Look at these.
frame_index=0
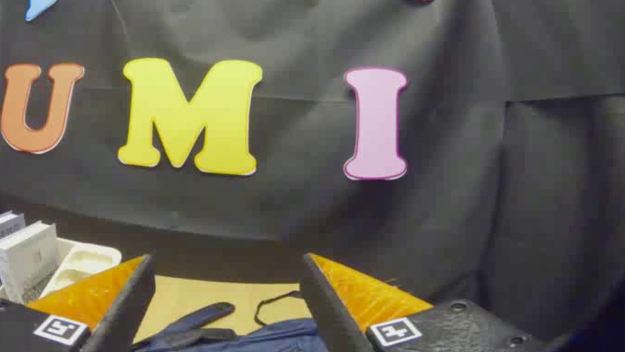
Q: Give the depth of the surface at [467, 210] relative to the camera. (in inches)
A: 31.6 in
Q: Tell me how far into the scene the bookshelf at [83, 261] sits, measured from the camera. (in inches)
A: 16.4 in
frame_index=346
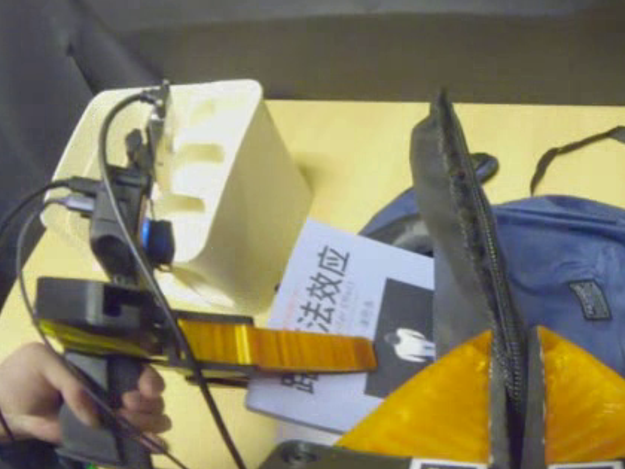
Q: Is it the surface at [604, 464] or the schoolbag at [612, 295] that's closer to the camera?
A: the surface at [604, 464]
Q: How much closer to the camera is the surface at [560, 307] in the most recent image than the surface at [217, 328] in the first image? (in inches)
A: 4.3 in
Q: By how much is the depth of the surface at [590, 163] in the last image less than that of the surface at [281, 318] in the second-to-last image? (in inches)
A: 4.7 in
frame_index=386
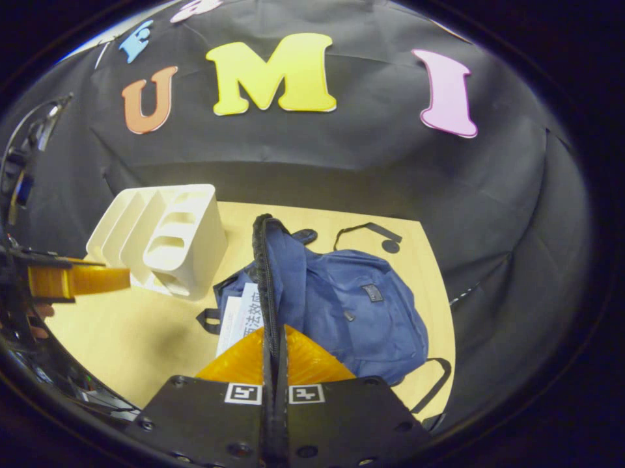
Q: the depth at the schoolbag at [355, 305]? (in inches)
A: 15.1 in
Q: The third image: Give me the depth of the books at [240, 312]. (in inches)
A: 12.8 in
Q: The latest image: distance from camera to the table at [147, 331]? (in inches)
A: 11.9 in
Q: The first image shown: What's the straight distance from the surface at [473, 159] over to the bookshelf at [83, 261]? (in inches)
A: 38.8 in
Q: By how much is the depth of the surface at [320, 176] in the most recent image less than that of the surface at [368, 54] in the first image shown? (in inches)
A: 4.7 in
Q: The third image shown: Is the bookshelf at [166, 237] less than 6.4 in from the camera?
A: no
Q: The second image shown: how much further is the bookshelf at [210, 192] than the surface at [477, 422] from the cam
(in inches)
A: 15.9 in
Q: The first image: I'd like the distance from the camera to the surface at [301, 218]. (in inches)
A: 29.6 in
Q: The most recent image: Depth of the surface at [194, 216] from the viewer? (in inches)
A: 15.5 in
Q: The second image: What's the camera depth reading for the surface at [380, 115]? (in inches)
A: 28.9 in
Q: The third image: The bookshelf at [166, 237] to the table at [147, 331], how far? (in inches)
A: 10.0 in
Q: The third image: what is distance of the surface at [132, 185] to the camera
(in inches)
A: 27.0 in
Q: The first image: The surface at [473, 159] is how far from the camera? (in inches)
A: 30.6 in
